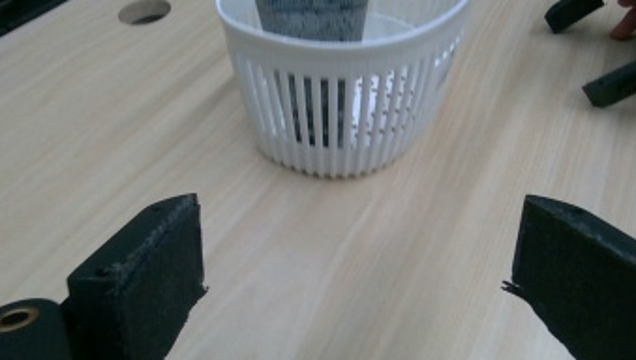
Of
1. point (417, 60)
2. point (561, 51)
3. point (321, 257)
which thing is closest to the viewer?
point (417, 60)

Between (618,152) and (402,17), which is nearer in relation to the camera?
(618,152)

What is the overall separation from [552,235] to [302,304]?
14.8 centimetres

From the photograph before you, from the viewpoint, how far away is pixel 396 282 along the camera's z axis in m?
0.216

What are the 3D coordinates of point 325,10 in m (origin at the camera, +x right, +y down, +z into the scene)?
(0.003, -0.077, 0.187)

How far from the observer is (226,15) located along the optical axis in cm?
19.2

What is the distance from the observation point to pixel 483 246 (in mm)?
228

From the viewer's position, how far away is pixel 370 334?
0.653 ft

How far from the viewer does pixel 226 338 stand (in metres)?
0.200

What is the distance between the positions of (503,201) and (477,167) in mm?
29

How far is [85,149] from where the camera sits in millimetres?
282

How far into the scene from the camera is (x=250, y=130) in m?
0.289

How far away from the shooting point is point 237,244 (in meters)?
0.232

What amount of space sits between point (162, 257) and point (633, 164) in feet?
0.987

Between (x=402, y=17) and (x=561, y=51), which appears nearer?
(x=402, y=17)

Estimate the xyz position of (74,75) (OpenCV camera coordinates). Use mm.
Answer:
(-199, -85, 335)

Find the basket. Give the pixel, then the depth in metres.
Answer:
(348, 105), 0.204 metres

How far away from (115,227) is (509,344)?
22.4 centimetres
